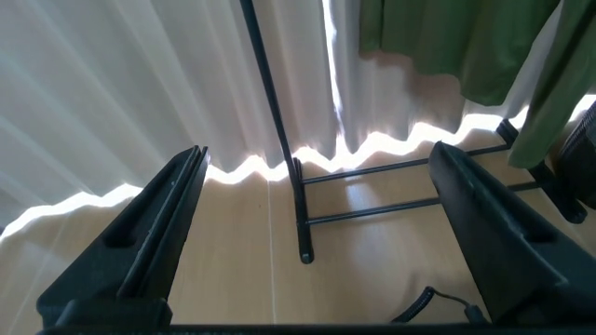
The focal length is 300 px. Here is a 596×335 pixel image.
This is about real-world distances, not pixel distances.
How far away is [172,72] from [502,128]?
1060 millimetres

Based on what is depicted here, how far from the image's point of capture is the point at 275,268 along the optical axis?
2.914 feet

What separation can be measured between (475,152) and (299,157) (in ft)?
1.951

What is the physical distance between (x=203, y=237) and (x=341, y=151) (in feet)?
1.802

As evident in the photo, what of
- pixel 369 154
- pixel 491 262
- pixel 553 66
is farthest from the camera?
pixel 369 154

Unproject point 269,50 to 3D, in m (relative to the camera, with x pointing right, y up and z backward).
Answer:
(-0.066, 0.314, -0.827)

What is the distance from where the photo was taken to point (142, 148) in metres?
1.036

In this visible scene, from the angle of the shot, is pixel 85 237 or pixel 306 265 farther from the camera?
pixel 85 237

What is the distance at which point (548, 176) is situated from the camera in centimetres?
87.4

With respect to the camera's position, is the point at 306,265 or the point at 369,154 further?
the point at 369,154

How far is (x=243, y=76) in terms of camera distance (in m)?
0.864

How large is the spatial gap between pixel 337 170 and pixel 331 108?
0.783 ft

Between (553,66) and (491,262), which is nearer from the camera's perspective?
(491,262)

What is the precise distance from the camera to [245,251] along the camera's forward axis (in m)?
0.940

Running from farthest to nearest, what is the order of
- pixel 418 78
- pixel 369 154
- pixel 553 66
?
pixel 369 154 → pixel 418 78 → pixel 553 66

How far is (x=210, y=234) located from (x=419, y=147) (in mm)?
765

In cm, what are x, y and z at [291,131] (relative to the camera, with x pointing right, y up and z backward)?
(-0.7, 12.0, -104.7)

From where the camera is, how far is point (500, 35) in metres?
0.530

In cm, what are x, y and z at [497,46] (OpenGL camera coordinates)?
(36.7, 21.5, -54.4)

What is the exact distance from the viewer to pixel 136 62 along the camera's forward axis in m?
0.820

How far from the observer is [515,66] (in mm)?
559

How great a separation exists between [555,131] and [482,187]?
0.572 meters

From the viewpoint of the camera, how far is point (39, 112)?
88.3 centimetres
